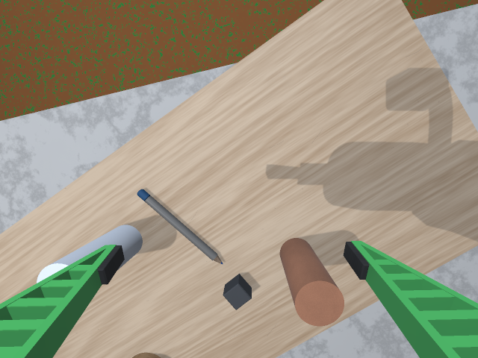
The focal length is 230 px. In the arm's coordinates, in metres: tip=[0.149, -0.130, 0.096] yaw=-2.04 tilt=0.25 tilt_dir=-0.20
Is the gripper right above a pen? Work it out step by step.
Pen: at (178, 225)
Spot straight below the gripper: (243, 192)
Gap right in the image: about -0.067 m
Gap up in the image: about -0.033 m
Image right, in the arm's axes = (cos(yaw), sin(yaw)) = (cos(-2.04), sin(-2.04)) = (-0.452, -0.892)
Image up, in the arm's axes = (-sin(yaw), cos(yaw)) = (0.892, -0.452)
Move = gap right * image right + gap up * image up = -0.067 * (-0.452, -0.892) + (-0.033) * (0.892, -0.452) = (0.001, 0.075) m
Target = tip + move = (0.149, -0.130) + (0.001, 0.075) = (0.150, -0.055) m
Length of the move = sqrt(0.001^2 + 0.075^2) = 0.075 m
Lined up (within 0.02 m)? 0.075 >= 0.02, so no
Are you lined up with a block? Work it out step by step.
Block: at (237, 291)
Spot straight below the gripper: (243, 192)
Gap right in the image: about -0.005 m
Gap up in the image: about -0.098 m
Image right, in the arm's axes = (cos(yaw), sin(yaw)) = (cos(-2.04), sin(-2.04)) = (-0.452, -0.892)
Image up, in the arm's axes = (-sin(yaw), cos(yaw)) = (0.892, -0.452)
Move = gap right * image right + gap up * image up = -0.005 * (-0.452, -0.892) + (-0.098) * (0.892, -0.452) = (-0.085, 0.049) m
Target = tip + move = (0.149, -0.130) + (-0.085, 0.049) = (0.064, -0.081) m
Length of the move = sqrt((-0.085)^2 + 0.049^2) = 0.098 m
Lined up (within 0.02 m)? 0.098 >= 0.02, so no
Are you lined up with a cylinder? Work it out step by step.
Cylinder: at (311, 284)
Spot straight below the gripper: (243, 192)
Gap right in the image: about 0.049 m
Gap up in the image: about -0.051 m
Image right, in the arm's axes = (cos(yaw), sin(yaw)) = (cos(-2.04), sin(-2.04)) = (-0.452, -0.892)
Image up, in the arm's axes = (-sin(yaw), cos(yaw)) = (0.892, -0.452)
Move = gap right * image right + gap up * image up = 0.049 * (-0.452, -0.892) + (-0.051) * (0.892, -0.452) = (-0.068, -0.021) m
Target = tip + move = (0.149, -0.130) + (-0.068, -0.021) = (0.081, -0.151) m
Length of the move = sqrt((-0.068)^2 + (-0.021)^2) = 0.071 m
Lined up (within 0.02 m)? 0.071 >= 0.02, so no
